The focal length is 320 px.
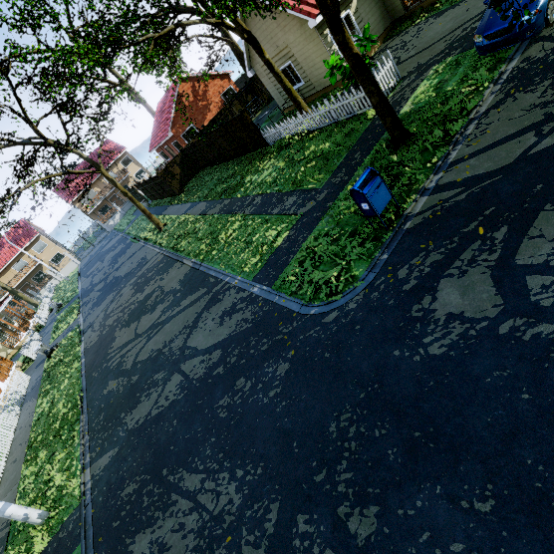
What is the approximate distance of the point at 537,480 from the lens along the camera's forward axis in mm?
3283

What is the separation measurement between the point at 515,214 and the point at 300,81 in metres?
17.1

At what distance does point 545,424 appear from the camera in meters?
3.50

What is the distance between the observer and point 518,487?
11.0 feet

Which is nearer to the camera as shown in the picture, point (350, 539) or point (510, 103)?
point (350, 539)

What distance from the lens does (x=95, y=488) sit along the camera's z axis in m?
8.47

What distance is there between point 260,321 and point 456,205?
5.24 meters

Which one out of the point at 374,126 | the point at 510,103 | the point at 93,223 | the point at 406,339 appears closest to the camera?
the point at 406,339

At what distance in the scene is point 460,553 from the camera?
10.9 ft

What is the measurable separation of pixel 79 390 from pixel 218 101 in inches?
1342

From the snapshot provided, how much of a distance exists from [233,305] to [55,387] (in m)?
12.1

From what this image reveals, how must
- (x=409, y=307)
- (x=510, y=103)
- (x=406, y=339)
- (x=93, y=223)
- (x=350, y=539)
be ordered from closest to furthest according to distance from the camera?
(x=350, y=539), (x=406, y=339), (x=409, y=307), (x=510, y=103), (x=93, y=223)

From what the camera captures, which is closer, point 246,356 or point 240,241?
point 246,356

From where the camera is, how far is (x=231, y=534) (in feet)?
17.0

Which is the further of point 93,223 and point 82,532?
point 93,223

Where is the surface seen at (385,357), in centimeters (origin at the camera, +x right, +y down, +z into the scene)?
(181, 133, 532)

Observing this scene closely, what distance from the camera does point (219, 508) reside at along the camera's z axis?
5.61 m

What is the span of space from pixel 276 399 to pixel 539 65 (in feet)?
32.8

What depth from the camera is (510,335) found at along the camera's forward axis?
4272 millimetres

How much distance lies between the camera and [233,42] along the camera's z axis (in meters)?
26.8

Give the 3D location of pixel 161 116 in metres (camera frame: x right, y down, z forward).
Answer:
(-13.78, -19.36, 38.17)

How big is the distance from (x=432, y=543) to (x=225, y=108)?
1257 inches

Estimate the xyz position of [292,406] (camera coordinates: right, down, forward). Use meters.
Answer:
(0.29, 2.38, 5.95)
